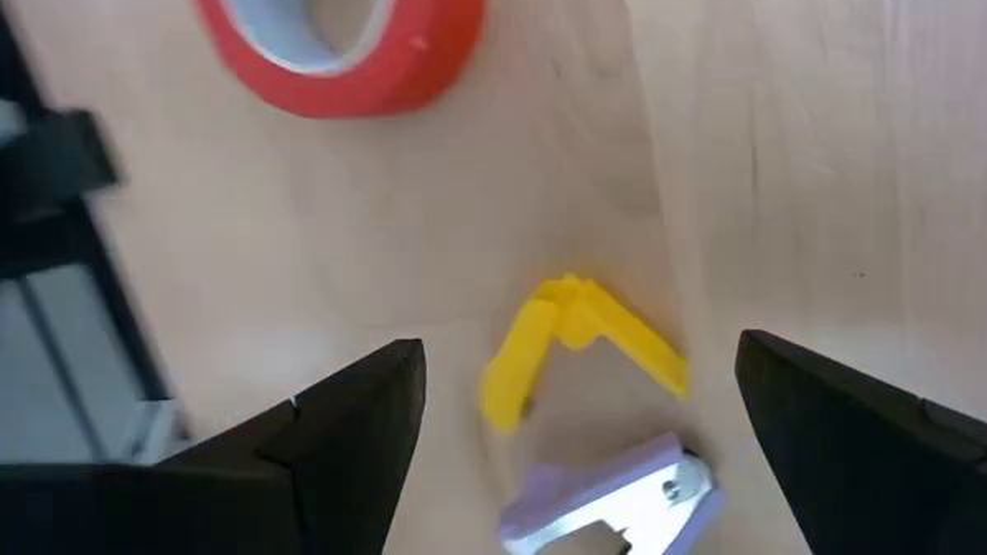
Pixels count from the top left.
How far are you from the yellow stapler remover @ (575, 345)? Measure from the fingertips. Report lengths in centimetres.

1.5 cm

